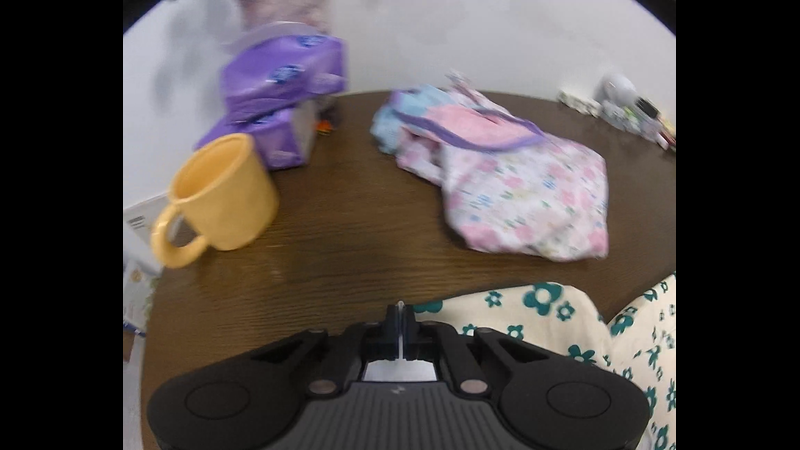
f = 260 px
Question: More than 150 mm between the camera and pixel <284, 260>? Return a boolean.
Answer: true

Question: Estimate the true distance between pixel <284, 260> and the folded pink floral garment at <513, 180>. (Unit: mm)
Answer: approx. 209 mm

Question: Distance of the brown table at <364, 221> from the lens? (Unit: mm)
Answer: approx. 229 mm

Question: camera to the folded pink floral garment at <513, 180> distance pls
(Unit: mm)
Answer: approx. 196 mm

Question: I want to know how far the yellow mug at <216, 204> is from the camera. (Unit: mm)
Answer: approx. 173 mm

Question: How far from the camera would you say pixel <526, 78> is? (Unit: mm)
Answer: approx. 390 mm

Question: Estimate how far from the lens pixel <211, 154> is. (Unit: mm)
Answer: approx. 198 mm

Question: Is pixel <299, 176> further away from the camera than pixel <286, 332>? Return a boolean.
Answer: true

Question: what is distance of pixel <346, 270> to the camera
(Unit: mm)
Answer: approx. 203 mm

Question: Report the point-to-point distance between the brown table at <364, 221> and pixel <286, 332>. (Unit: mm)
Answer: approx. 117 mm

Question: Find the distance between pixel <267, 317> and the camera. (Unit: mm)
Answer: approx. 180 mm

